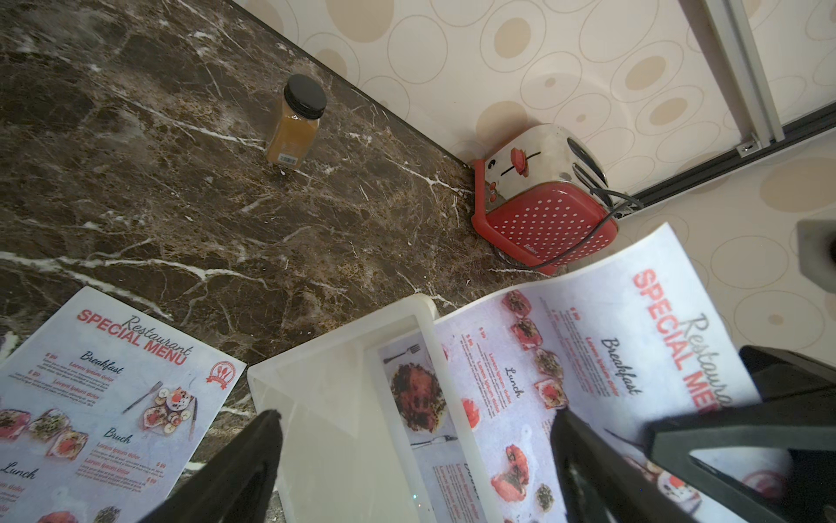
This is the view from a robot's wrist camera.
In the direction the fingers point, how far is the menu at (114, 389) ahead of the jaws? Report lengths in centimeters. around 10.2 cm
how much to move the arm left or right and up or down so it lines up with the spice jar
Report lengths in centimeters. 11.6 cm left and 9.0 cm up
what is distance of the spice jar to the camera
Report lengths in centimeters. around 30.5 cm
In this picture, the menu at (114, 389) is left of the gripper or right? left
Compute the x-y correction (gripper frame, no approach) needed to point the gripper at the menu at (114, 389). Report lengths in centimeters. 23.8 cm left and 10.1 cm down
